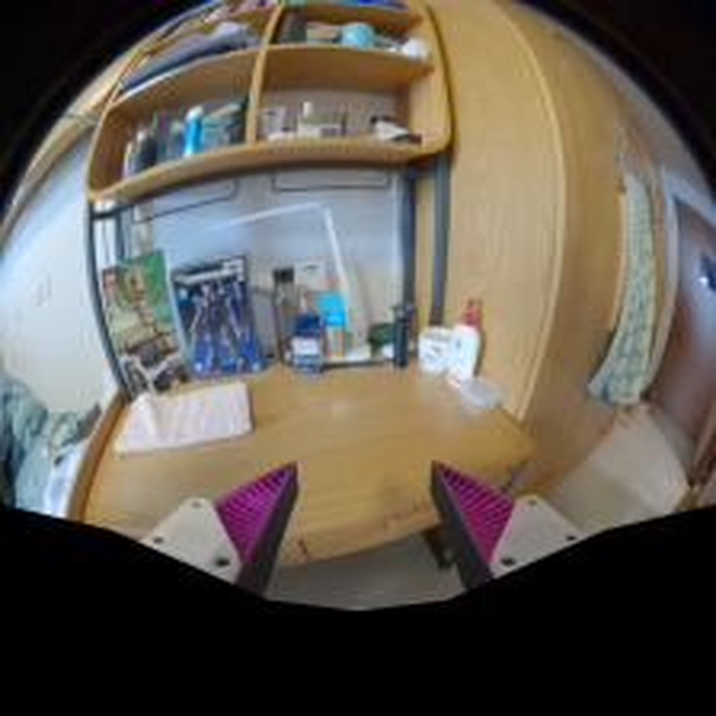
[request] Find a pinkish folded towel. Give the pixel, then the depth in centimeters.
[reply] [183, 413], 52.9 centimetres
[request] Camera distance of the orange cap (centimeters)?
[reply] 56.9 centimetres.
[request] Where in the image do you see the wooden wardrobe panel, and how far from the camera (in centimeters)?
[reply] [544, 225], 35.0 centimetres
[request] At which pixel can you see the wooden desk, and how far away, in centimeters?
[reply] [321, 433], 51.7 centimetres
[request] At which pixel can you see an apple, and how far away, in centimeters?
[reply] No apple visible.
